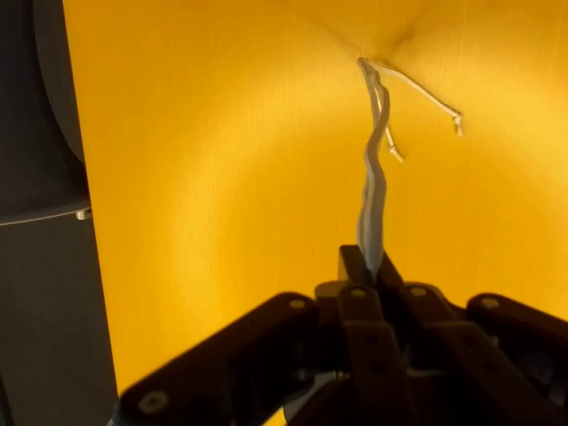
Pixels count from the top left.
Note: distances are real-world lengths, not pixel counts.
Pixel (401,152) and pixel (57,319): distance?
about 102.2 inches

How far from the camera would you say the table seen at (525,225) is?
about 23.8 inches

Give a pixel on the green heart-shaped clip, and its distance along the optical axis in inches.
not in this picture

